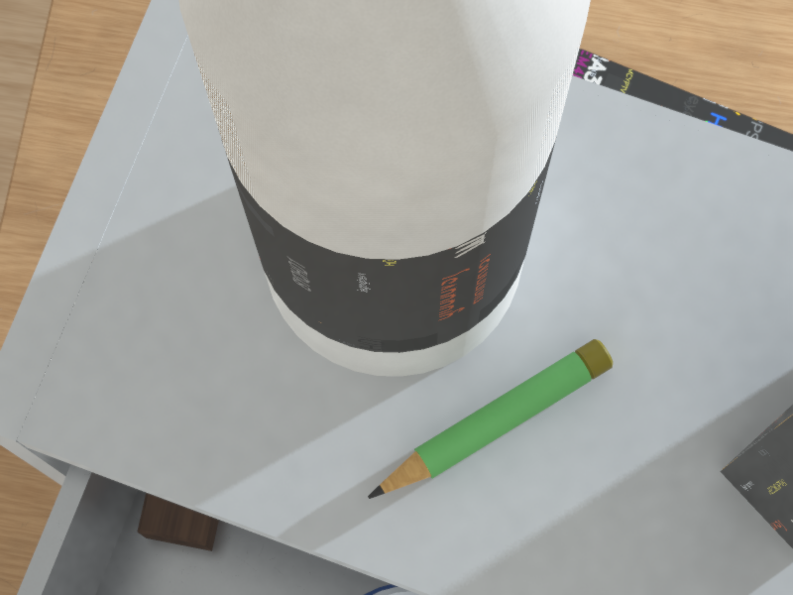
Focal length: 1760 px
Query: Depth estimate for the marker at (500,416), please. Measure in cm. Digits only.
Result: 57.1
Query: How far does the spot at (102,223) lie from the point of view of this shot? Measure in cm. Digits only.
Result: 59.8
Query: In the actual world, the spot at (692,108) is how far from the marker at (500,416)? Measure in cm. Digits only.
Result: 66.6
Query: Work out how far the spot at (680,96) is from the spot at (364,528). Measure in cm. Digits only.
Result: 68.8
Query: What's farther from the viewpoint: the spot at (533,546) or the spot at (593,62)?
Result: spot at (593,62)
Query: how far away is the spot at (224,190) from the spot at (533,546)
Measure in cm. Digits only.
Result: 16.0
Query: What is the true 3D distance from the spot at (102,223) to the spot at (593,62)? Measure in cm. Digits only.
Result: 66.2
